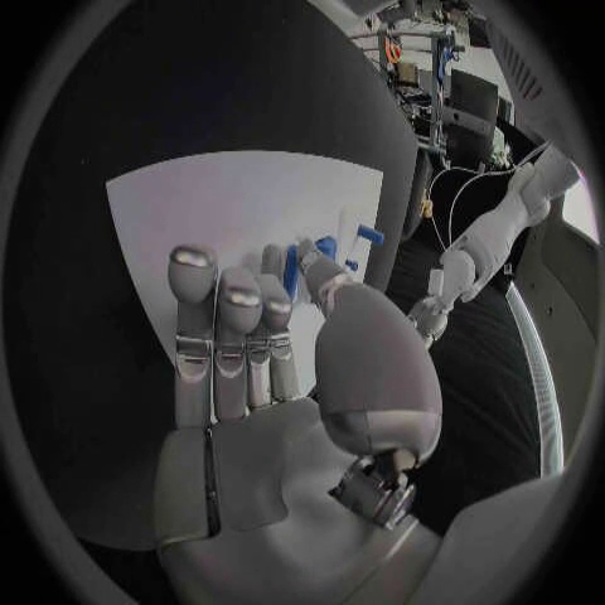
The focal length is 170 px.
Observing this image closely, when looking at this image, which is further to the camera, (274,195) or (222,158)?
(274,195)

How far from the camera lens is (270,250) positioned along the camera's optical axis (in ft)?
0.478

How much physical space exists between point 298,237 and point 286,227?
0.019 metres

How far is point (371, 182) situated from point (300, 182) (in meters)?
0.167

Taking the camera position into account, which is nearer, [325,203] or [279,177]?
[279,177]

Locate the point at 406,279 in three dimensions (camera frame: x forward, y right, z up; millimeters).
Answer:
(1673, 1233, 200)

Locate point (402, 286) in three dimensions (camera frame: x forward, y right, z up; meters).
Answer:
(1.567, 1.103, 0.122)

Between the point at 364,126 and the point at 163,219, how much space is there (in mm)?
257

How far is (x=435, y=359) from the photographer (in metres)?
0.951

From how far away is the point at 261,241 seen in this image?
13.6cm

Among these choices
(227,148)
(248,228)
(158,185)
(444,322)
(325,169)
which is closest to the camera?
(158,185)

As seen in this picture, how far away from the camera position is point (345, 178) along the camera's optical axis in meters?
0.184

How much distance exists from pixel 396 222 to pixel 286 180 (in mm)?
485

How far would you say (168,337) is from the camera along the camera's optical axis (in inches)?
4.03

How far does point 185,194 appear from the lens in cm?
8.1

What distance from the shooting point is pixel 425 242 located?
7.978ft

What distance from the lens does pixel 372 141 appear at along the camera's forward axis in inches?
8.11

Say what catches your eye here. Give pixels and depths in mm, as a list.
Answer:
- blue peg [291,267]: 145 mm
